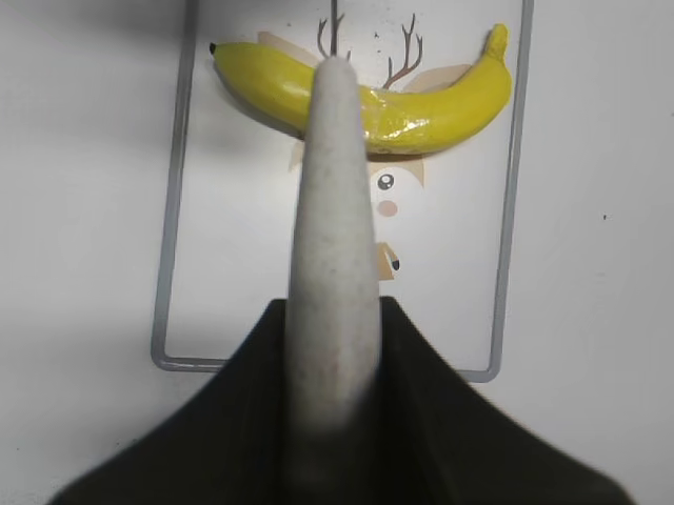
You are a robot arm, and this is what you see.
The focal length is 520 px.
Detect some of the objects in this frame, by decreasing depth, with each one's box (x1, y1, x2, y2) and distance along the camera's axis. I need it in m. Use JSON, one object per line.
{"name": "white tray", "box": [152, 0, 533, 382], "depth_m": 0.337}
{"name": "yellow banana", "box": [211, 24, 512, 155], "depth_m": 0.289}

